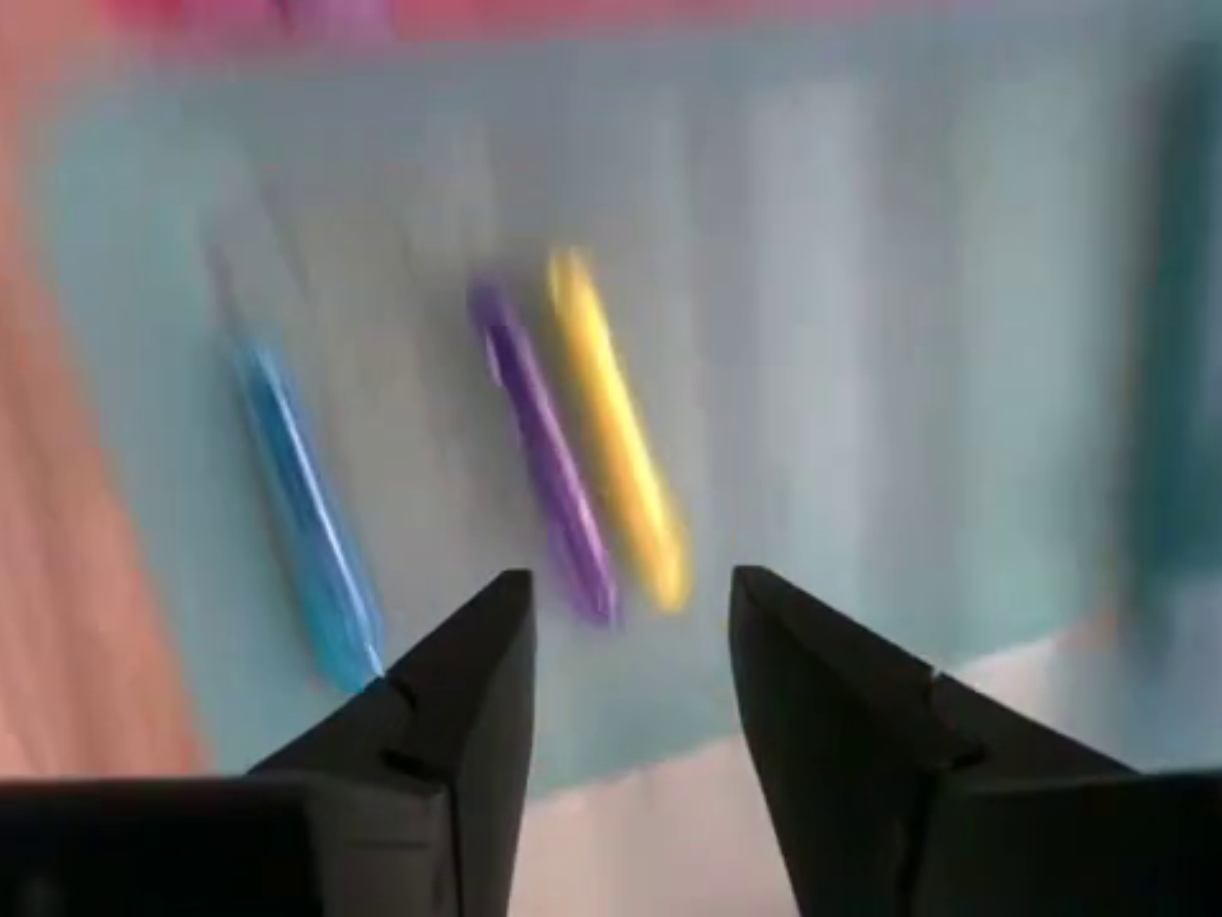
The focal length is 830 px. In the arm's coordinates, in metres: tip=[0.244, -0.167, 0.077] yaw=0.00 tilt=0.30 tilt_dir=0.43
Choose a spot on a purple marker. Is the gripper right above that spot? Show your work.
Purple marker: pixel (515, 368)
Where the gripper would land: (505, 452)
Error right in the image: about 0.002 m
Error up in the image: about 0.020 m
Image right, in the arm's axes = (cos(yaw), sin(yaw)) = (cos(0.00), sin(0.00)) = (1.000, 0.000)
Image up, in the arm's axes = (-sin(yaw), cos(yaw)) = (0.000, 1.000)
Move = error right * image right + error up * image up = 0.002 * (1.000, 0.000) + 0.020 * (0.000, 1.000) = (0.002, 0.020) m
Goal = tip + move = (0.244, -0.167) + (0.002, 0.020) = (0.246, -0.147) m
Distance to move = sqrt(0.002^2 + 0.020^2) = 0.02010 m
Lined up (within 0.02 m)? 0.02010 >= 0.02, so no
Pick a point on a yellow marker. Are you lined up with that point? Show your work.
Yellow marker: pixel (645, 510)
Where the gripper would land: (505, 452)
Error right in the image: about 0.032 m
Error up in the image: about -0.015 m
Image right, in the arm's axes = (cos(yaw), sin(yaw)) = (cos(0.00), sin(0.00)) = (1.000, 0.000)
Image up, in the arm's axes = (-sin(yaw), cos(yaw)) = (0.000, 1.000)
Move = error right * image right + error up * image up = 0.032 * (1.000, 0.000) + (-0.015) * (0.000, 1.000) = (0.032, -0.015) m
Goal = tip + move = (0.244, -0.167) + (0.032, -0.015) = (0.276, -0.182) m
Distance to move = sqrt(0.032^2 + (-0.015)^2) = 0.035 m
Lined up (within 0.02 m)? 0.035 >= 0.02, so no
